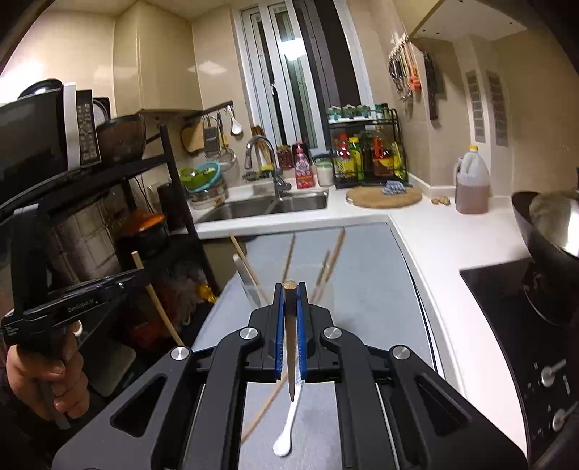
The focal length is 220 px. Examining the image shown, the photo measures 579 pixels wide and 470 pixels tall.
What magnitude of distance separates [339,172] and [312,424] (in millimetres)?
1099

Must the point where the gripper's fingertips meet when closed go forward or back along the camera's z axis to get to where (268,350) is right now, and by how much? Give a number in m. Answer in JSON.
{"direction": "back", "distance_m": 0.057}

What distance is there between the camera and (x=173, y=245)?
0.854 meters

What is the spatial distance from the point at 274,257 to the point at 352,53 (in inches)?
51.11

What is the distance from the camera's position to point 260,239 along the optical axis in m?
0.860

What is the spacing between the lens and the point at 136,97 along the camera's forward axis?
709 mm

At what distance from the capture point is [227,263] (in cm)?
99.3

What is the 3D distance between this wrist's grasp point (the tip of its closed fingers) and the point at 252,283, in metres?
0.238

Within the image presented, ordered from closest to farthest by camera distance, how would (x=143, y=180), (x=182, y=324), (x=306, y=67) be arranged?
(x=182, y=324), (x=143, y=180), (x=306, y=67)

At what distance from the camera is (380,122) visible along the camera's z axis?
100.2 cm

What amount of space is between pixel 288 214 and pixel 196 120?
1.003m

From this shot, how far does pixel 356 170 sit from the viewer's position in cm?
110.4

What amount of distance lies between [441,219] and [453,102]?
0.497 meters

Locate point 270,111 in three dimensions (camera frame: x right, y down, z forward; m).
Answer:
(-0.127, -0.830, 1.305)

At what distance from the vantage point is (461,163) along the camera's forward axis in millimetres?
579

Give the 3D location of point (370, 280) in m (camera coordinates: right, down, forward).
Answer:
(0.199, 0.107, 0.512)

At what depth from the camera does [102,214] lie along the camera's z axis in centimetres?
54.4

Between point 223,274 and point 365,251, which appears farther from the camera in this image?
point 223,274

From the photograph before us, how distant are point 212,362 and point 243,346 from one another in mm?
13

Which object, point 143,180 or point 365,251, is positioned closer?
point 365,251

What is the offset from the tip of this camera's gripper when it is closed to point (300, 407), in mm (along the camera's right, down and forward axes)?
(17, 226, 136)

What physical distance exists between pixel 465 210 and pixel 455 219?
3.40 inches

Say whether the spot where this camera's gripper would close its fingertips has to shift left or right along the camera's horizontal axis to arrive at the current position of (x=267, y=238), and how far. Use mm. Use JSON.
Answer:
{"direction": "left", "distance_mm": 83}

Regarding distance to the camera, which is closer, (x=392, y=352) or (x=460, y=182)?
(x=392, y=352)

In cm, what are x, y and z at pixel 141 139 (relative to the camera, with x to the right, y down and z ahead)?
(-54.9, -36.4, 63.3)

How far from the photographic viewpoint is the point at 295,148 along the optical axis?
1.248 metres

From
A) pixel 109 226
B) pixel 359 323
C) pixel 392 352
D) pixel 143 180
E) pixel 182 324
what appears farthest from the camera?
pixel 143 180
